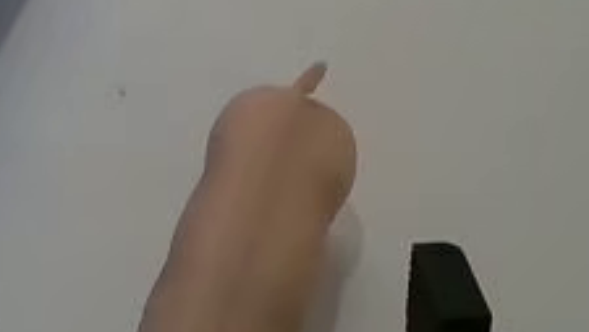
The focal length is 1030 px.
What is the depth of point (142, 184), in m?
0.24
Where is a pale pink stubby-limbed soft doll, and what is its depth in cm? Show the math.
Location: (229, 301)
Opposite edges: (165, 264), (308, 315)
Apparent size = √((308 − 165)² + (315 − 264)²) = 152 px
Physical size ≈ 2.8 cm
Distance from the camera = focal length × physical size ÷ apparent size = 1030 × 2.8 ÷ 152 = 19.0 cm
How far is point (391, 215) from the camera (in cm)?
23.9
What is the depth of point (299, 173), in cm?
19.3
